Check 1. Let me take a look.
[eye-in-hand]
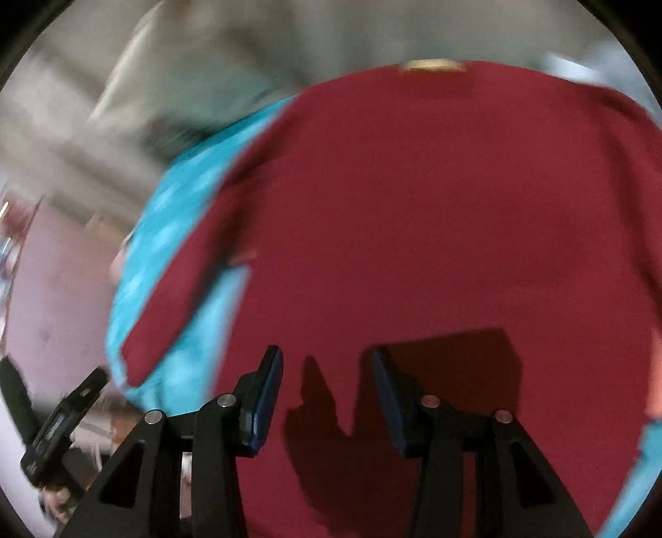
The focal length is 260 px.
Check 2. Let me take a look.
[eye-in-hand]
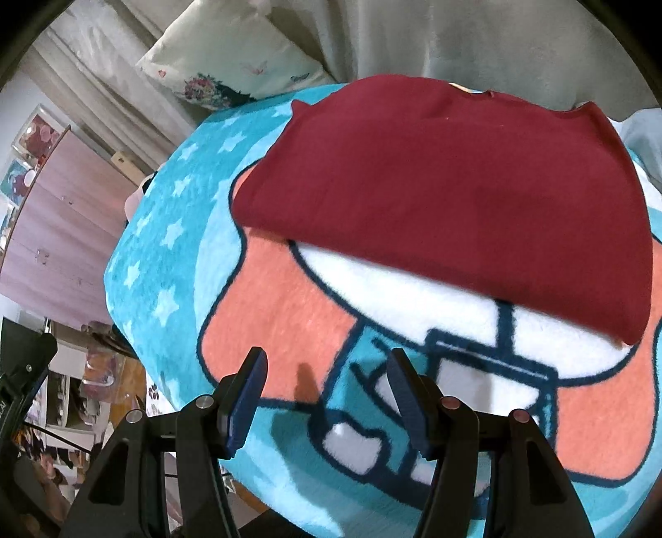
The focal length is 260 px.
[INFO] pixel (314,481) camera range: 5.4 inches
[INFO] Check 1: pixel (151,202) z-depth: 15.5 inches
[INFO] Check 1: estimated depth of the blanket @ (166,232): 12.6 inches
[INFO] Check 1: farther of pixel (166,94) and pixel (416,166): Pixel (166,94)
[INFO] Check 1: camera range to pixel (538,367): 4.0 inches
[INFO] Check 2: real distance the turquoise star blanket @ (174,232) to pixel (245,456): 11.8 inches
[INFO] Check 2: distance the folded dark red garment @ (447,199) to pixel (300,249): 4.9 inches
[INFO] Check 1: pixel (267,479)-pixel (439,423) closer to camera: Pixel (439,423)
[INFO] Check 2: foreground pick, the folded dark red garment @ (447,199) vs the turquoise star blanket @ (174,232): The folded dark red garment
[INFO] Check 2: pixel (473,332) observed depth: 5.5 inches
